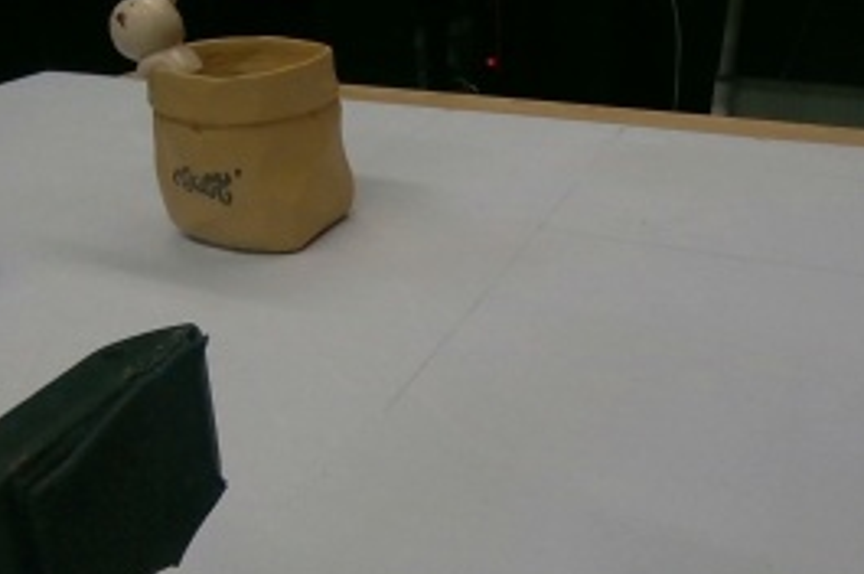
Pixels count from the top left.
Measured from the camera, the tan sack-shaped pot is 28.8 centimeters away.
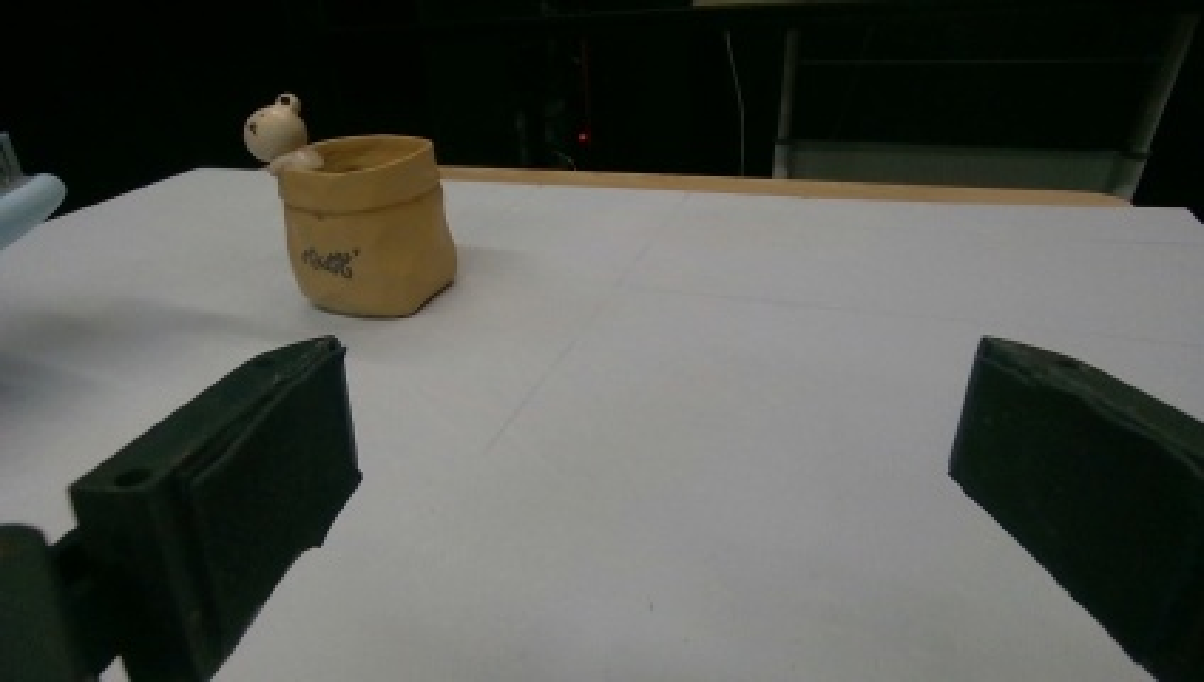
Measured from the camera, the tan sack-shaped pot is 28.6 centimeters away.
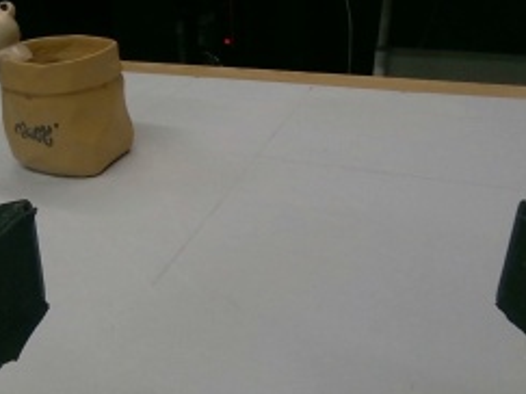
Measured from the camera, the tan sack-shaped pot is 28.8 centimeters away.
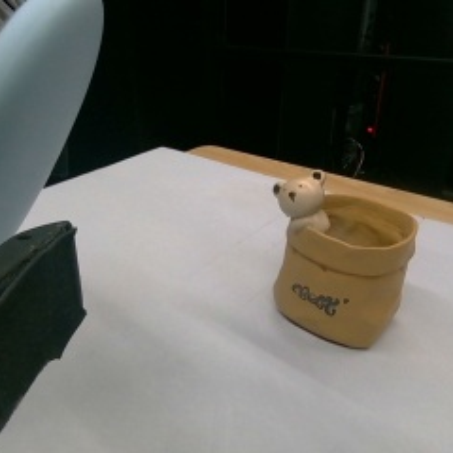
Measured from the camera, the tan sack-shaped pot is 24.1 centimeters away.
